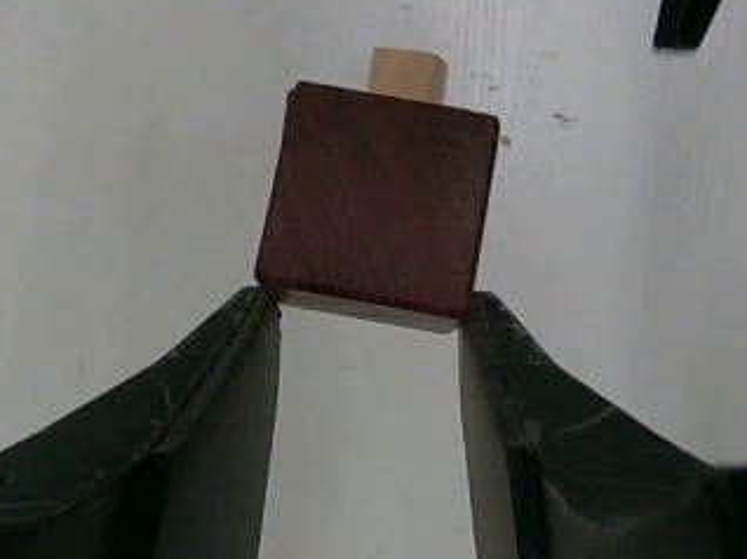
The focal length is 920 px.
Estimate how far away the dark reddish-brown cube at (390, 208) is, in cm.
12.6
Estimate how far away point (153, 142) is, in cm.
46.9
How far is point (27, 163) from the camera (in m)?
0.490
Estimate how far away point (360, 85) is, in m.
0.437
